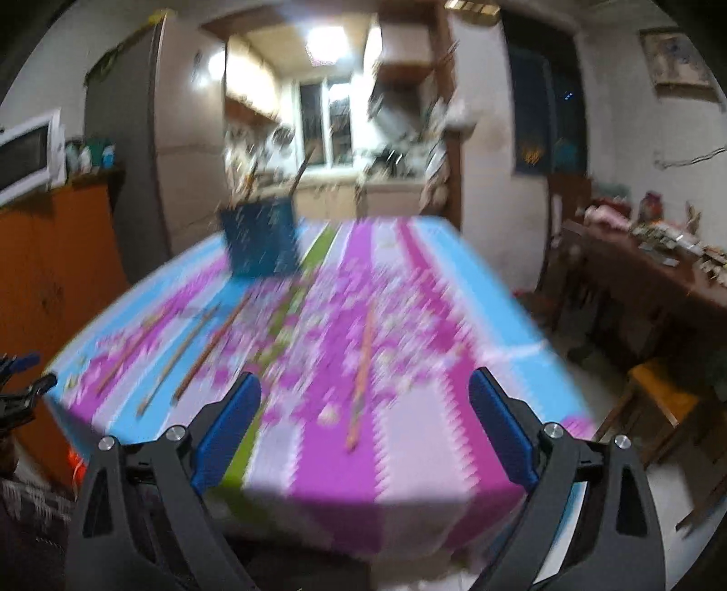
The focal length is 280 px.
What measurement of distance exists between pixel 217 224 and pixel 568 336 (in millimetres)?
2030

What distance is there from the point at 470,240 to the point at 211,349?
160.4 centimetres

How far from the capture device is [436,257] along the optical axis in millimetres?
525

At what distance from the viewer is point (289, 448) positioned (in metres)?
0.18

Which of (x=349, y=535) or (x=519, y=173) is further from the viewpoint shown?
(x=519, y=173)

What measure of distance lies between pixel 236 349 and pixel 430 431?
0.755 feet

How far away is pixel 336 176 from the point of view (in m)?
3.07

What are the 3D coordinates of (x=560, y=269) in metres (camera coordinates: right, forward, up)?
(1.301, 1.521, 0.208)

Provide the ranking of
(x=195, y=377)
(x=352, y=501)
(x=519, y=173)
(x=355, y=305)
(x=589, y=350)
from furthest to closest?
1. (x=519, y=173)
2. (x=589, y=350)
3. (x=355, y=305)
4. (x=195, y=377)
5. (x=352, y=501)

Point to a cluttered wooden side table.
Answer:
[659, 273]

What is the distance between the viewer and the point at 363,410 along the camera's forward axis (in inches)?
8.54

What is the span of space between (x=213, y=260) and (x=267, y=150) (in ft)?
10.69

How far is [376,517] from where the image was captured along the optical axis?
0.15 m

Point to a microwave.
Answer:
(27, 155)

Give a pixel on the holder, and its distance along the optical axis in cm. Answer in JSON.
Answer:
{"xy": [261, 241], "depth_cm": 43.3}

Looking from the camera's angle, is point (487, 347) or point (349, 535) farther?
point (487, 347)

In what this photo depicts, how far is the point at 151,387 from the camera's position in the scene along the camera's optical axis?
23.3 centimetres

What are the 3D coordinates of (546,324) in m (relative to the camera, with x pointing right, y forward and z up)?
(1.112, 1.444, -0.149)

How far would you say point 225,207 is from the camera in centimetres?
41.2

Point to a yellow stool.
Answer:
(664, 400)

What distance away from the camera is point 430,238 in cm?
63.7
